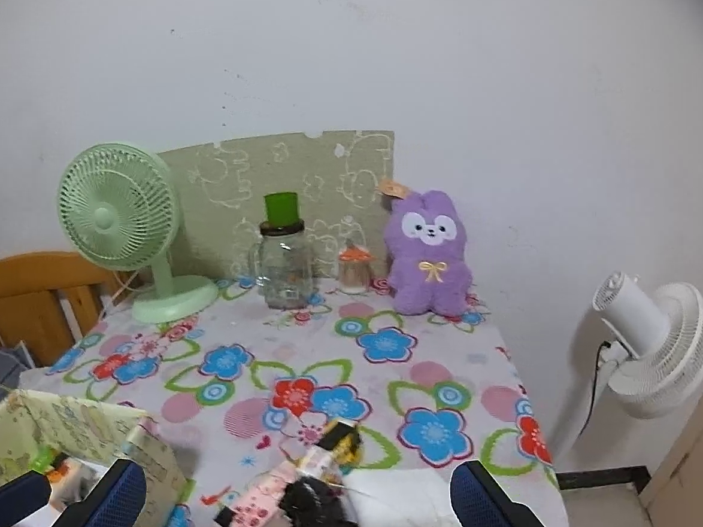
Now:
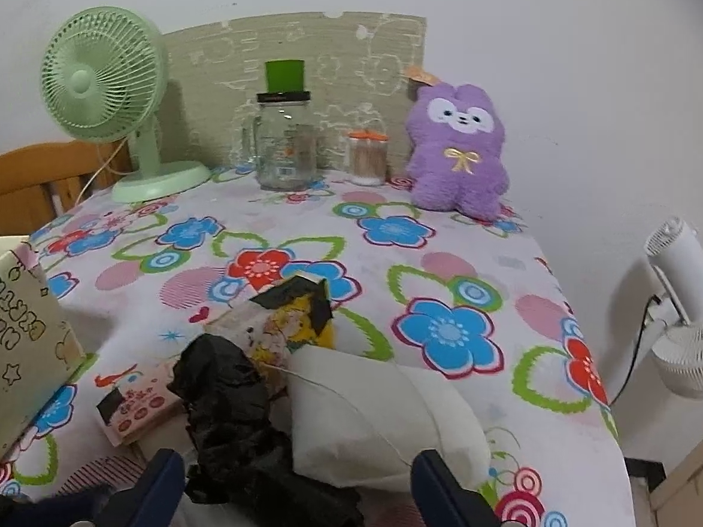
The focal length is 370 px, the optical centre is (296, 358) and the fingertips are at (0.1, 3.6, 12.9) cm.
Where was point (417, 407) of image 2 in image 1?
[423, 498]
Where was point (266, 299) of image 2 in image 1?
[326, 442]
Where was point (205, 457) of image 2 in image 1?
out of view
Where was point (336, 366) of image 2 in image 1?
[374, 480]
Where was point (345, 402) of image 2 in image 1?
[384, 502]
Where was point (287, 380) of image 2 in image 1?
[347, 492]
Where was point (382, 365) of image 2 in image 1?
[398, 474]
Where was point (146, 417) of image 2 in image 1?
[259, 524]
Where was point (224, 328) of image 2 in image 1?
[308, 468]
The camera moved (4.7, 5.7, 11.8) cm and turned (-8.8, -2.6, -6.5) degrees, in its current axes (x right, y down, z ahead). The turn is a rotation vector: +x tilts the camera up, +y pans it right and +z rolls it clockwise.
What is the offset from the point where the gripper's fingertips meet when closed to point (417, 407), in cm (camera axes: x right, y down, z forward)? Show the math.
Same point in image 1: (423, 498)
Lens distortion: too large to triangulate
Depth by eye ≈ 15.0 cm
Right of the camera ≈ 5.1 cm
Down from the camera ≈ 2.1 cm
Offset = (right, down, depth) - fingertips = (5.1, 2.1, 15.0) - (0.1, 3.6, 12.9) = (5.0, -1.5, 2.1) cm
Would the fingertips close on that exact spot? no
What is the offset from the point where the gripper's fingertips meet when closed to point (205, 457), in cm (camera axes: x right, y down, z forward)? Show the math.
Same point in image 1: out of view, so can't triangulate
Depth by eye ≈ 13.3 cm
Right of the camera ≈ -3.4 cm
Down from the camera ≈ 3.7 cm
Offset = (right, down, depth) - fingertips = (-3.4, 3.7, 13.3) - (0.1, 3.6, 12.9) = (-3.5, 0.1, 0.4) cm
Would the fingertips close on that exact spot? maybe
